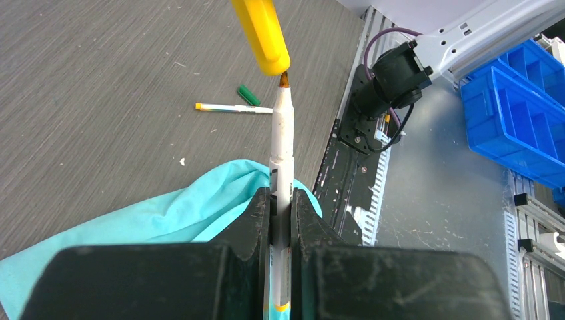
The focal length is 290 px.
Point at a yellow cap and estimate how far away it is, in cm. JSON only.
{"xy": [256, 13], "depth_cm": 8.3}
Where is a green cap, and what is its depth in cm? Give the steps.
Pixel: (244, 93)
Edges: (239, 87), (257, 105)
Span in pixels = √((257 - 239)² + (105 - 87)²) = 25 px
Actual span ≈ 4.0 cm
Depth = focal length × actual span / span in pixels = 290 × 4.0 / 25 = 46.4 cm
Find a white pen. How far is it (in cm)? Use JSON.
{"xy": [281, 160], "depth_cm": 10.9}
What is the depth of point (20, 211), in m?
0.292
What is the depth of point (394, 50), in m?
0.439
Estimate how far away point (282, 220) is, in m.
0.117
